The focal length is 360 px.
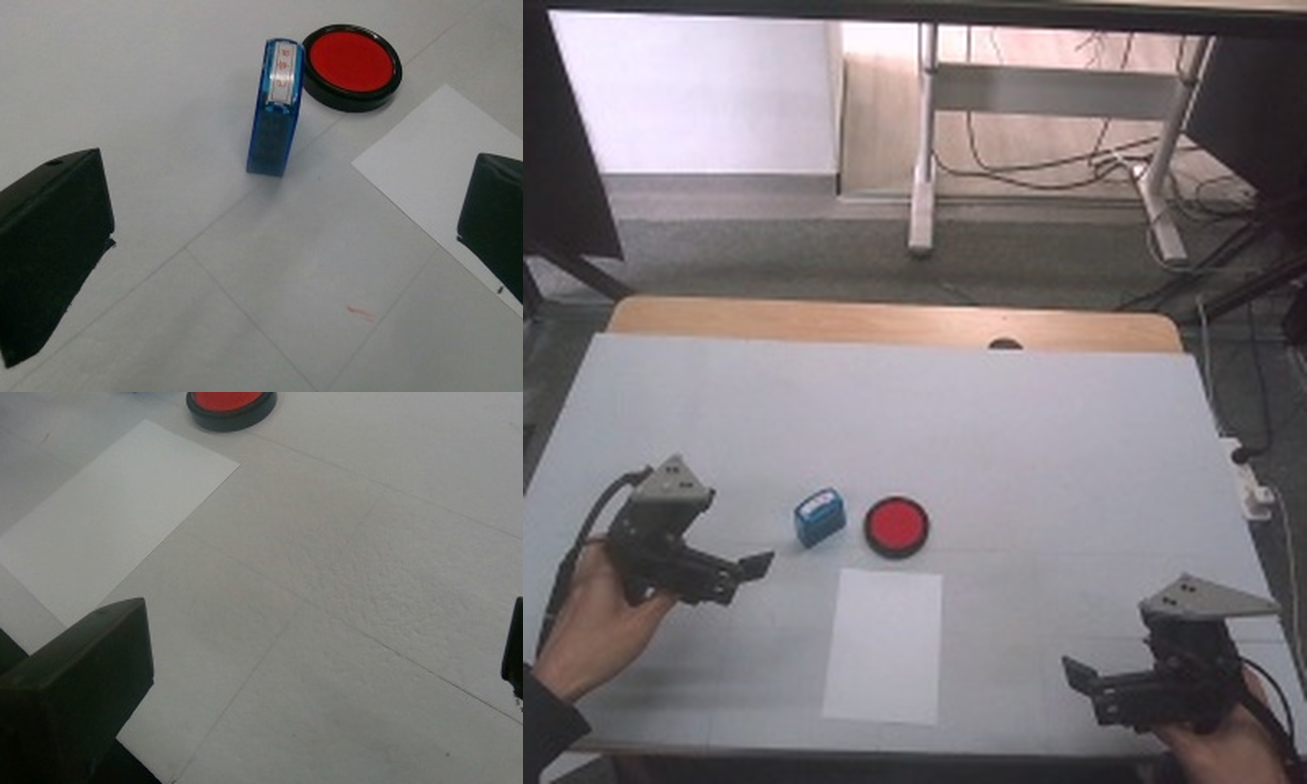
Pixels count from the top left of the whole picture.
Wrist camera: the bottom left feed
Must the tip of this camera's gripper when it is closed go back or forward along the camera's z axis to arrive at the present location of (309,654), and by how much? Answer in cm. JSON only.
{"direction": "forward", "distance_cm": 6.4}

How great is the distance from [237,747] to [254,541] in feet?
0.370

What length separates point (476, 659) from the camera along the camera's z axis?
0.513ft

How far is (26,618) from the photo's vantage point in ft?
0.723

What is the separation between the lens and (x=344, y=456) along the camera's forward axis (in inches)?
9.15

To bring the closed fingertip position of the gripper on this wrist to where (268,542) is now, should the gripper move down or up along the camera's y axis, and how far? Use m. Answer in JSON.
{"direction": "up", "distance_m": 0.033}

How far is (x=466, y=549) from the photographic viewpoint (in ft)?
0.601

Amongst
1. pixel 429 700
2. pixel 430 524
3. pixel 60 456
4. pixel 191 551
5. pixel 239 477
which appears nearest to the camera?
pixel 429 700

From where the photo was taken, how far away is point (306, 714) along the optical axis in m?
0.162

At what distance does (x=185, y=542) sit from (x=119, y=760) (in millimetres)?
121

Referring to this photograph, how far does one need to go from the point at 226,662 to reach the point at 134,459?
176 millimetres

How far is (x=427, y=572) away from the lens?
18.2 centimetres

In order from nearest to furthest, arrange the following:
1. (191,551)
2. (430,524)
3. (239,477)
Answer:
(430,524) < (191,551) < (239,477)

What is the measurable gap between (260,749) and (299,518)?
5.10 inches

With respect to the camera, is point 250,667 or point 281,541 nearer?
point 250,667

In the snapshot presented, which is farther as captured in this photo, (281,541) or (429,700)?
(281,541)

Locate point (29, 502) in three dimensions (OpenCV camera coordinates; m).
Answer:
(-0.165, -0.062, 0.269)

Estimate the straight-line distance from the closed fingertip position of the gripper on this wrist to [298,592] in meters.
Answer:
0.081

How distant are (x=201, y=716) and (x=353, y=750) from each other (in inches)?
2.83

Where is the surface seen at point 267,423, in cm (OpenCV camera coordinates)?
(0.5, -12.1, 26.2)

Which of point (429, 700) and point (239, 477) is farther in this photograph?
point (239, 477)

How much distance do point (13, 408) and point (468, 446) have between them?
374 millimetres

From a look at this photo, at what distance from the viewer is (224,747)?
163 mm

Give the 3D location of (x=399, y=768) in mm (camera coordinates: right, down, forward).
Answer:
(58, 76, 143)

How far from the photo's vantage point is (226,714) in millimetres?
170

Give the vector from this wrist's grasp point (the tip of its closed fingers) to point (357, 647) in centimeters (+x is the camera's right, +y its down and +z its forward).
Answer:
(2.8, 2.3, 6.0)

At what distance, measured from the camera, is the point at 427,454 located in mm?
219
